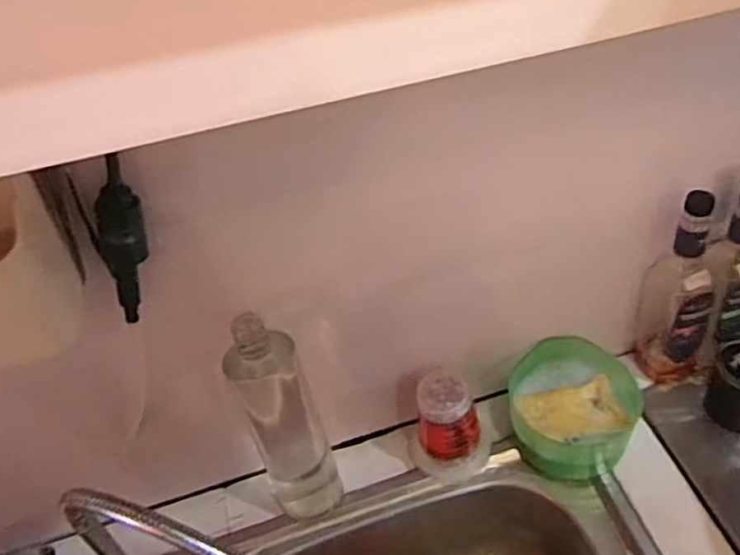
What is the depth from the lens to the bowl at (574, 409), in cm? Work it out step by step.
Edge pixels: (574, 336), (574, 483)
Real size parallel to the image plane ~ 17.9 cm
Size in the image = 483 - 336 = 147 px
Focal length ~ 650 px
Depth = focal length * real size / size in the image = 650 * 17.9 / 147 = 79.1 cm
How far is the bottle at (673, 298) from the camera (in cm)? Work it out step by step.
Edge pixels: (698, 188), (664, 384)
Real size parallel to the image plane ~ 24.0 cm
Size in the image = sqrt((698 - 664)**2 + (384 - 188)**2) = 199 px
Depth = focal length * real size / size in the image = 650 * 24.0 / 199 = 78.4 cm
